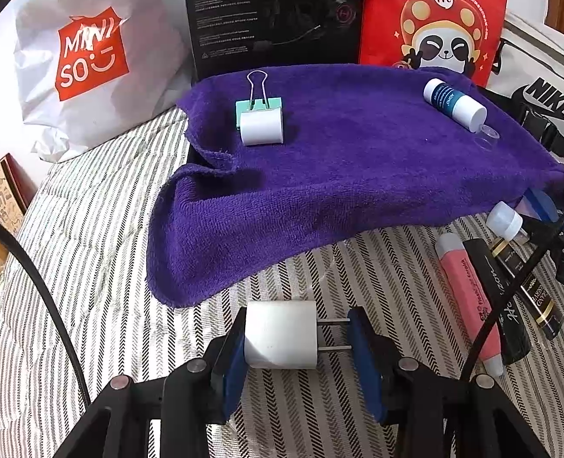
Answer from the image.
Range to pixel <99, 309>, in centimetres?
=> 13.0 cm
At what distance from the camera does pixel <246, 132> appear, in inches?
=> 7.5 in
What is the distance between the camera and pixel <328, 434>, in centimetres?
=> 8.7 cm
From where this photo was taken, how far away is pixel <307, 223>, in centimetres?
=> 13.3 cm
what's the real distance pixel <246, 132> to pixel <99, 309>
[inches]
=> 6.3 in
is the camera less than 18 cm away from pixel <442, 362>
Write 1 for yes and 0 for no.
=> 1
